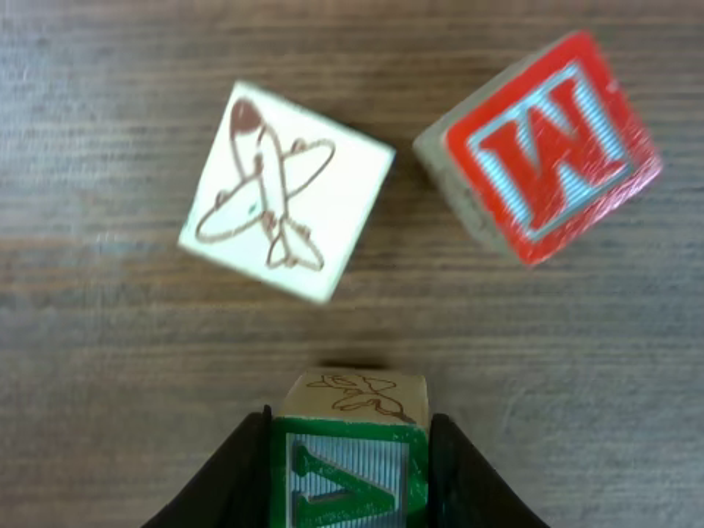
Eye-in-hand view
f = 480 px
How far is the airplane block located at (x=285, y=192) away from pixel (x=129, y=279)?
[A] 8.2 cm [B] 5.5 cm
B
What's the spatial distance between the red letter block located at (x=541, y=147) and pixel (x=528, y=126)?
0.4 cm
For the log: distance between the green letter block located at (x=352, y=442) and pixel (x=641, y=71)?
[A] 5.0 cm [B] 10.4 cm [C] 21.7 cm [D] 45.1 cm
B
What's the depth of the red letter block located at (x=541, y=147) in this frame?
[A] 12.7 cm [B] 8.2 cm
B
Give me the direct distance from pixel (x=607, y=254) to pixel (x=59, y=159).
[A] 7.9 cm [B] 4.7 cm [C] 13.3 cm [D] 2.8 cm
C
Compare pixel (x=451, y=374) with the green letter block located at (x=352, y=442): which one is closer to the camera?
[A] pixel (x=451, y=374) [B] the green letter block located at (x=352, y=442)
B
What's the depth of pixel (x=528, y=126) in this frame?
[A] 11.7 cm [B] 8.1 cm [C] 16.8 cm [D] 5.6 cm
B
